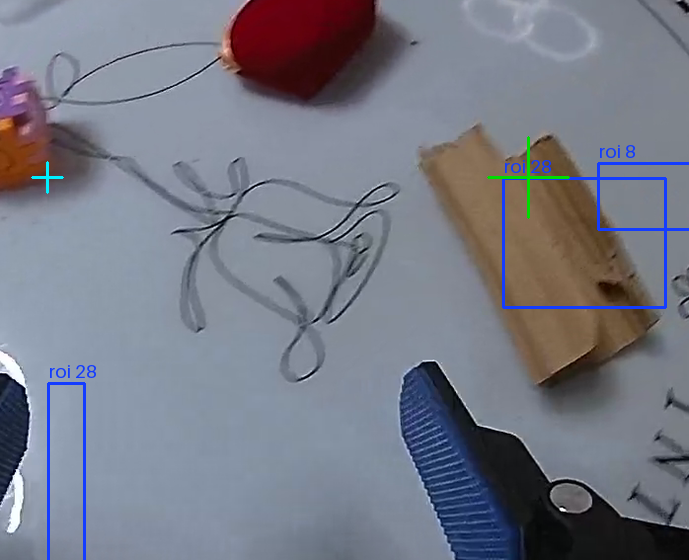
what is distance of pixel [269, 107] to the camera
27.8 centimetres
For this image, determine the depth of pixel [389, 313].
23.3 centimetres
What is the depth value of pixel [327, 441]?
20.8 centimetres
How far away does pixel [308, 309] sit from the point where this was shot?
23.1 centimetres
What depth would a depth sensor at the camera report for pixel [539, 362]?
19.8 centimetres
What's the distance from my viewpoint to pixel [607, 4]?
34.8 centimetres
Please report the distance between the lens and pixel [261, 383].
21.5 centimetres
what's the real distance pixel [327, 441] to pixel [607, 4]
32.9 centimetres
